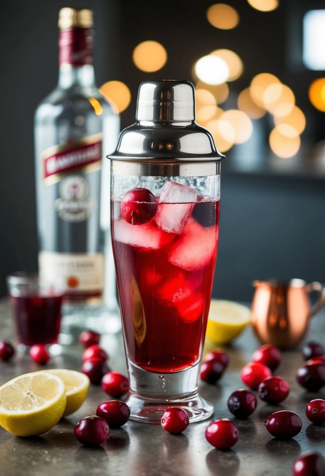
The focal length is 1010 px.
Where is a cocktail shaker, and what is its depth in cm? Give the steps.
Position in the image: (166, 247)
Edge pixels: (158, 421), (166, 80)
Size in the image = √((166 - 158)² + (421 - 80)²) = 341 px
True size ≈ 23.0 cm
Distance from the camera = focal length · true size / size in the image = 1010 · 23.0 / 341 = 68.1 cm
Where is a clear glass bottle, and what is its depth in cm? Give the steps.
Position in the image: (77, 182)
Edge pixels: (70, 8), (77, 334)
Size in the image = √((77 - 70)² + (334 - 8)²) = 326 px
True size ≈ 29.7 cm
Distance from the camera = focal length · true size / size in the image = 1010 · 29.7 / 326 = 92.0 cm
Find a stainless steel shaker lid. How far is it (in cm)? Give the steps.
Position in the image: (166, 127)
Edge pixels: (124, 129), (211, 135)
Size in the image = √((211 - 124)² + (135 - 129)²) = 87 px
True size ≈ 5.9 cm
Distance from the camera = focal length · true size / size in the image = 1010 · 5.9 / 87 = 68.5 cm
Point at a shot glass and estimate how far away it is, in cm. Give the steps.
Position in the image: (35, 307)
Edge pixels: (31, 273), (39, 343)
Size in the image = √((39 - 31)² + (343 - 273)²) = 70 px
True size ≈ 5.9 cm
Distance from the camera = focal length · true size / size in the image = 1010 · 5.9 / 70 = 85.1 cm
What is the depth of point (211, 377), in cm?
76.1
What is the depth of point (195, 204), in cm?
67.5
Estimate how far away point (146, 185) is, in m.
0.684
